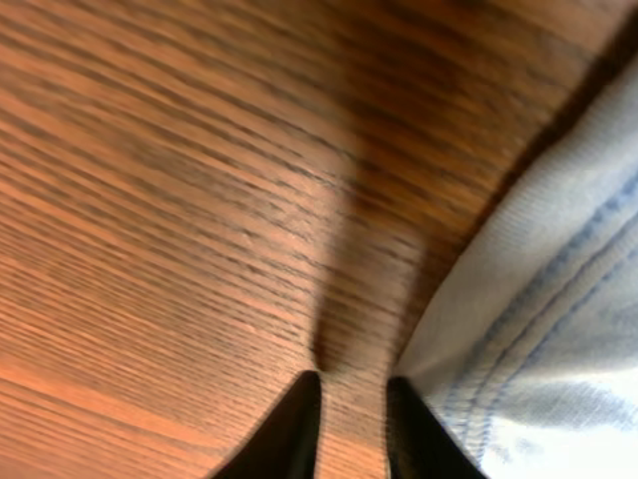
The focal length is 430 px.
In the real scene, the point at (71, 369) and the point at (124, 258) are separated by 6 centimeters, point to point.
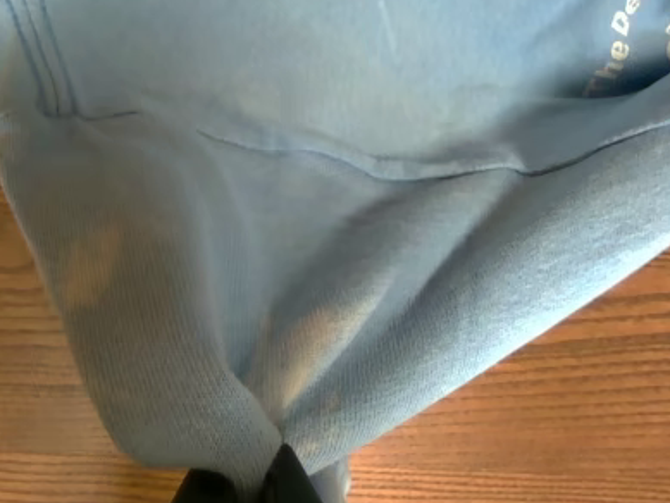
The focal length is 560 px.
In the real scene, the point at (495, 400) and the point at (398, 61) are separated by 17 centimeters, point to point.
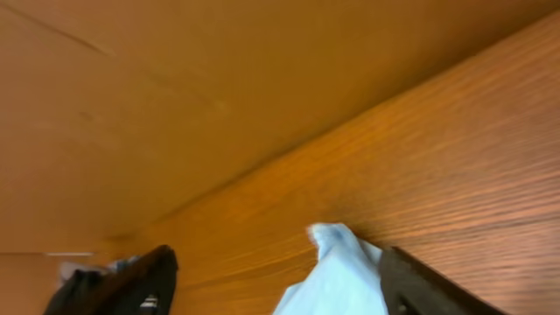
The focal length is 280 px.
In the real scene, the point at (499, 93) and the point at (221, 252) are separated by 43 centimeters, point to point.
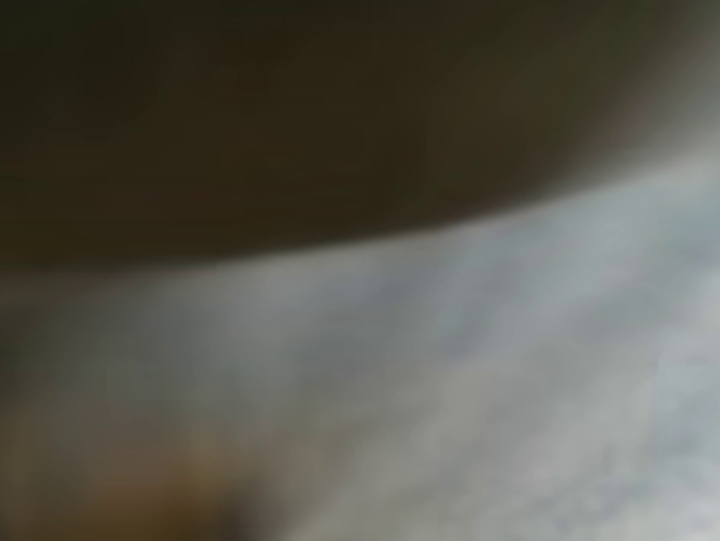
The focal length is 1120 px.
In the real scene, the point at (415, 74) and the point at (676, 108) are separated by 2 centimeters, point to point.
